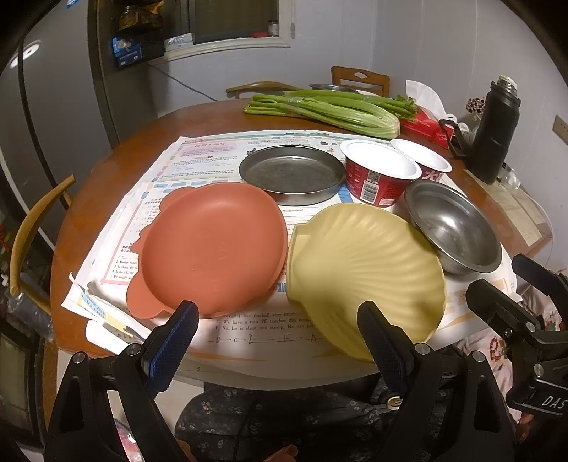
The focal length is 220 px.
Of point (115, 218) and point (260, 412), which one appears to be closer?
point (260, 412)

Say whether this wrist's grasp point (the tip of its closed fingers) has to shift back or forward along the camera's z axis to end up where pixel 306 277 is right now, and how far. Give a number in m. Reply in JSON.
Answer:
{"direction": "forward", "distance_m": 0.045}

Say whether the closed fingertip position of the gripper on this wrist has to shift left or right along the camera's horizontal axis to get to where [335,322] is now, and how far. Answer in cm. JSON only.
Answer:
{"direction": "right", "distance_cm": 4.0}

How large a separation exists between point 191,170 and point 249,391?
0.319 meters

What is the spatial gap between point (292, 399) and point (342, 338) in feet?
0.417

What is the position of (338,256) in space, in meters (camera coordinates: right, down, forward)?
(0.053, 0.012, 0.195)

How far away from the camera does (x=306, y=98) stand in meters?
0.432

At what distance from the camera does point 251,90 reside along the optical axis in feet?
3.801

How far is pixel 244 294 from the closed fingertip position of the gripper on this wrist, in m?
0.045

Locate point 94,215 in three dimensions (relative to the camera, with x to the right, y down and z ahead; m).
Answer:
(-0.282, -0.041, 0.243)

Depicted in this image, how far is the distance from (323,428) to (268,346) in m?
0.132

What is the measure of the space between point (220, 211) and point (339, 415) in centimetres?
25.6

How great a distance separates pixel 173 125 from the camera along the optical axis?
0.492 m

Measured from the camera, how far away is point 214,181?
27.8 cm

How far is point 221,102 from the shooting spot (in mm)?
642

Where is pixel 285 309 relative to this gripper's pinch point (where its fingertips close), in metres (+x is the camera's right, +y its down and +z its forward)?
(0.005, 0.017, 0.035)

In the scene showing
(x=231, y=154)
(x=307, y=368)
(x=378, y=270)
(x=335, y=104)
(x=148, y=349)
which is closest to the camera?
(x=148, y=349)

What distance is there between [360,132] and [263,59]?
1132 millimetres

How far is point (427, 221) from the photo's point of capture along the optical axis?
0.234m

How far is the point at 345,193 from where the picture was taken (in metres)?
0.262

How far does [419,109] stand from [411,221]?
49.7 cm

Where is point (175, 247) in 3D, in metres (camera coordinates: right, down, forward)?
(-0.101, 0.004, 0.195)

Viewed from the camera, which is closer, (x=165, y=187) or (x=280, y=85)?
(x=165, y=187)

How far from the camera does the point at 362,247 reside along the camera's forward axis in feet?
0.659

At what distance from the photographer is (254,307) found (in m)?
0.167

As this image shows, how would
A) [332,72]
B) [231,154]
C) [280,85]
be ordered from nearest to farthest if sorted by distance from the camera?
[231,154] < [332,72] < [280,85]

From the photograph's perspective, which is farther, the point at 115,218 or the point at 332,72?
the point at 332,72
